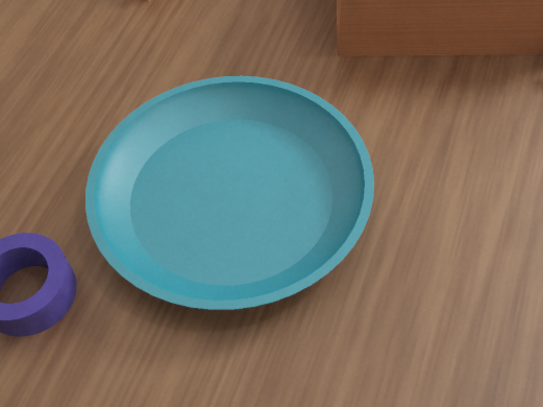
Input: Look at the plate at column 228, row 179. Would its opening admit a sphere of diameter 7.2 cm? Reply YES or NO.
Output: YES.
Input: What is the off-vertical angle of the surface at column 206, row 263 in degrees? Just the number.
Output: 90
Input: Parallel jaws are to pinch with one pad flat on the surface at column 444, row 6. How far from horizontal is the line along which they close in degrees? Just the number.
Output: 0
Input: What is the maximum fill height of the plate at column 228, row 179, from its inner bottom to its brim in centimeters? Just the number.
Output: 1.4
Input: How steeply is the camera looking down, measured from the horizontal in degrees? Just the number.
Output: 55
